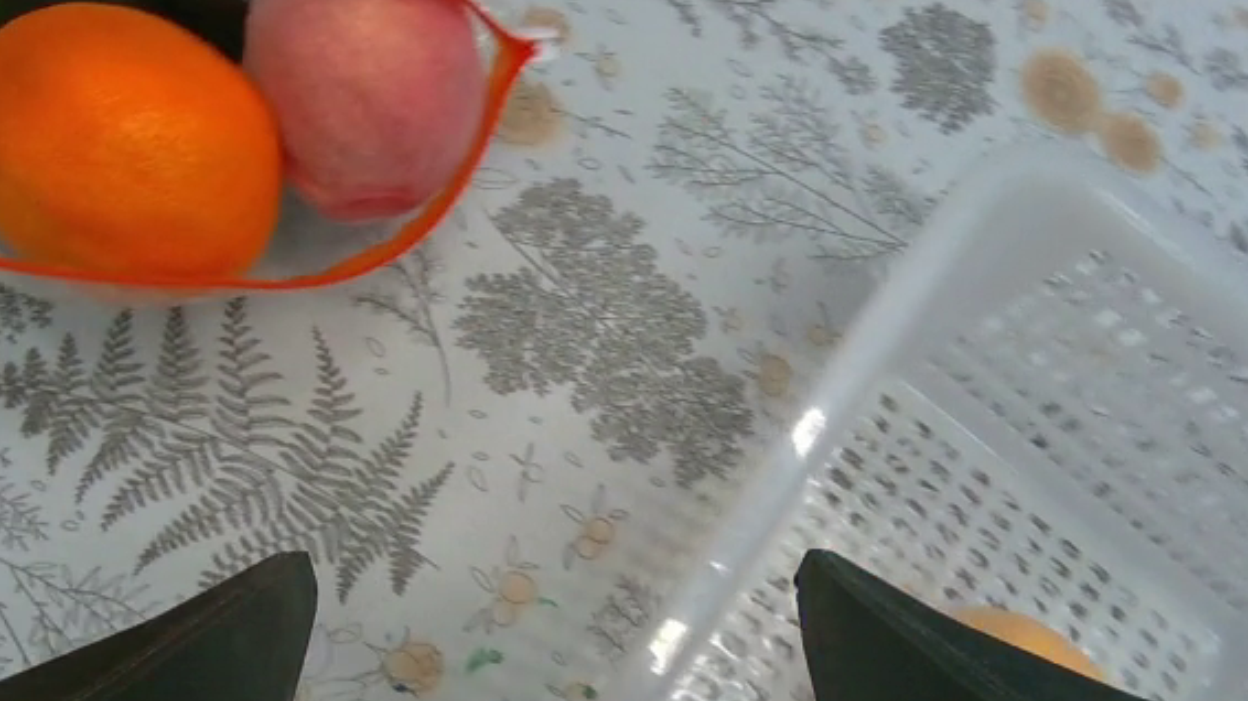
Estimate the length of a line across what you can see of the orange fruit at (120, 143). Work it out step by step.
Physical size ≈ 6.9 cm
Endpoints: (93, 269), (148, 15)
Apparent size = √((148 − 93)² + (269 − 15)²) = 260 px
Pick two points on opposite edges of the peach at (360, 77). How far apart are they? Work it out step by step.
Physical size ≈ 6.2 cm
Endpoints: (275, 112), (472, 32)
Apparent size = √((472 − 275)² + (112 − 32)²) = 213 px
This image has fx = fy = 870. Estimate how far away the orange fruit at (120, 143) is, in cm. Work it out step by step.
Depth = focal length × physical size ÷ apparent size = 870 × 6.9 ÷ 260 = 23.1 cm
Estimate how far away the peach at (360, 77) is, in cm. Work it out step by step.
Depth = focal length × physical size ÷ apparent size = 870 × 6.2 ÷ 213 = 25.3 cm
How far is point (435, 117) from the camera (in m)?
0.256
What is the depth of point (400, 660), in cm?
29.4
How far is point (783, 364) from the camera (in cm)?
34.0
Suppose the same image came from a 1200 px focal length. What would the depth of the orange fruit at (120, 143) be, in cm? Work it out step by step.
Depth = focal length × physical size ÷ apparent size = 1200 × 6.9 ÷ 260 = 31.8 cm
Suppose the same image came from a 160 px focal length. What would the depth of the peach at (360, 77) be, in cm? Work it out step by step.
Depth = focal length × physical size ÷ apparent size = 160 × 6.2 ÷ 213 = 4.7 cm
